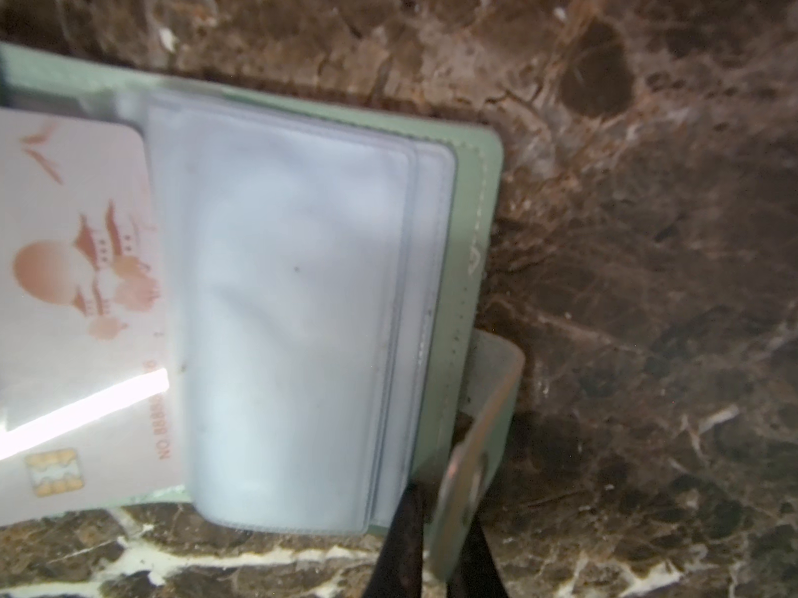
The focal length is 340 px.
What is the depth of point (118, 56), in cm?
7.2
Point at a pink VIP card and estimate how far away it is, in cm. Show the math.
Position in the image: (62, 310)
Edge pixels: (68, 118), (68, 509)
Size in the image = 509 - 118 = 391 px
Actual size ≈ 8.6 cm
Distance = focal length × actual size / size in the image = 340 × 8.6 / 391 = 7.5 cm
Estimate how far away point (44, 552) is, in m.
0.107
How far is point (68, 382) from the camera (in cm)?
7.5
